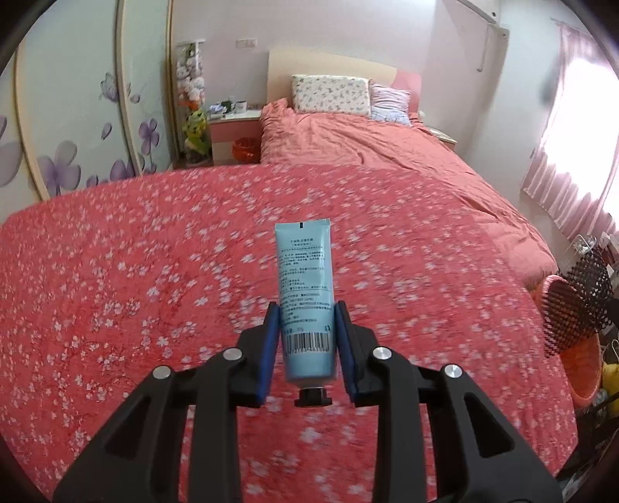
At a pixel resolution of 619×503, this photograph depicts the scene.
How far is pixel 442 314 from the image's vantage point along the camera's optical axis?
0.202 meters

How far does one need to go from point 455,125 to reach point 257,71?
2273mm

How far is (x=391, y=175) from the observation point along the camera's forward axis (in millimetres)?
400

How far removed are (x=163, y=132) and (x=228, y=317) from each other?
201.8 centimetres

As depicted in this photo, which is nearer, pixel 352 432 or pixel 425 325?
pixel 352 432

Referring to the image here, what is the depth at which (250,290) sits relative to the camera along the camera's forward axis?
201 mm

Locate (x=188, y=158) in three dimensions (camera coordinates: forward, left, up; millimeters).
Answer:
(1800, 1071, 840)

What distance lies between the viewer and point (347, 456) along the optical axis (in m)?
0.113

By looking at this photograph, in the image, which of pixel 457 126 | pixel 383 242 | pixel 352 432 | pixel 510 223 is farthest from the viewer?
pixel 457 126

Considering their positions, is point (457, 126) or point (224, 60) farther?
point (457, 126)

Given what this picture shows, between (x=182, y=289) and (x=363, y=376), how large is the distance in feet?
0.595

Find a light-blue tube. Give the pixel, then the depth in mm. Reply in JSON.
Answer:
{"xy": [305, 286], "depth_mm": 117}

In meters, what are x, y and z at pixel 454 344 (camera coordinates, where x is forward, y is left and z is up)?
(0.179, -0.134, -0.083)

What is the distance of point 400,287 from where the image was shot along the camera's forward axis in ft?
0.724

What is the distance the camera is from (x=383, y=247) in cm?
25.8

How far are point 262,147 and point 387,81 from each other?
1.454 metres

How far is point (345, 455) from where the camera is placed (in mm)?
114

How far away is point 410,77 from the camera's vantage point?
66.19 inches
